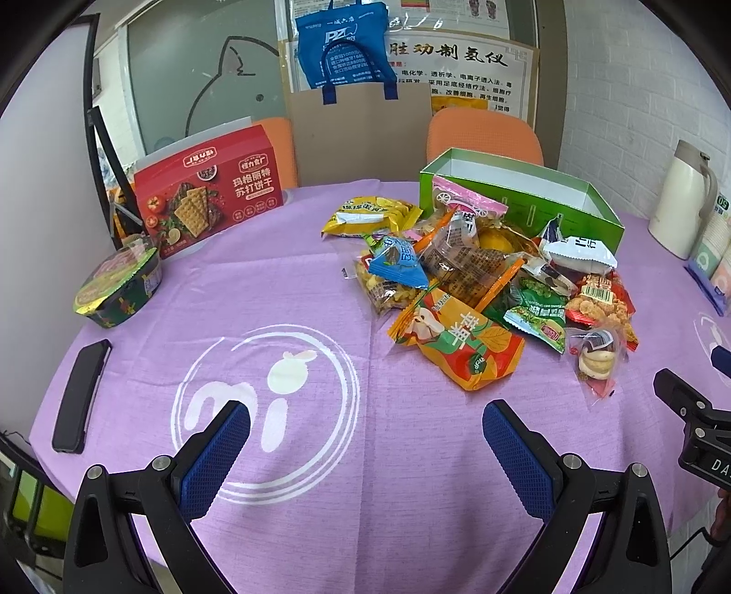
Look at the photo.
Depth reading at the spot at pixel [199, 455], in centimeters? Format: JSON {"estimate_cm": 6.8}
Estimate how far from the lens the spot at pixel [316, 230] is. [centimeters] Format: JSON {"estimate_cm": 35.4}
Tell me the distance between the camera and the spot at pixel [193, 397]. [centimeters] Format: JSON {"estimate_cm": 18.8}
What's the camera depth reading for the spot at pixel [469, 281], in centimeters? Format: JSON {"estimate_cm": 20.4}
